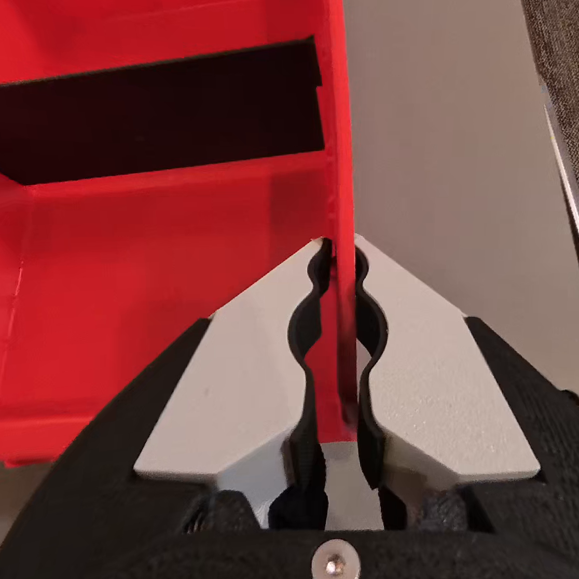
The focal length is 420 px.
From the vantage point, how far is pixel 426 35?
24.9 centimetres

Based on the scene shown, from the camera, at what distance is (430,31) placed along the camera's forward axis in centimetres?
24.9

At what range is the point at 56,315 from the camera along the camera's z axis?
24.6 centimetres

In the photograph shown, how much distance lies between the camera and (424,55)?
245 mm

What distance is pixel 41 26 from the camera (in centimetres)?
28.6

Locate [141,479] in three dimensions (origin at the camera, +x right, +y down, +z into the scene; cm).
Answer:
(-2.2, 2.9, 6.8)

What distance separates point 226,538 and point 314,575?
0.039 ft

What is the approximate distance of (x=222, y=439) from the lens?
7.2 cm

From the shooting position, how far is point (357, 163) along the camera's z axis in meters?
0.24

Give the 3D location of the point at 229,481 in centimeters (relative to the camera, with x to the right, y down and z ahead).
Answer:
(-0.8, 2.9, 6.7)

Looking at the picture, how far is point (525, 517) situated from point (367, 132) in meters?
0.22

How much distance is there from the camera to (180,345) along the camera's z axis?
0.305ft

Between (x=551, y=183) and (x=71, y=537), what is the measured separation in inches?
9.52

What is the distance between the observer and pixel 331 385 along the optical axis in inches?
7.48

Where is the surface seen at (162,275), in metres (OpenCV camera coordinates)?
(-0.066, -0.008, 0.238)
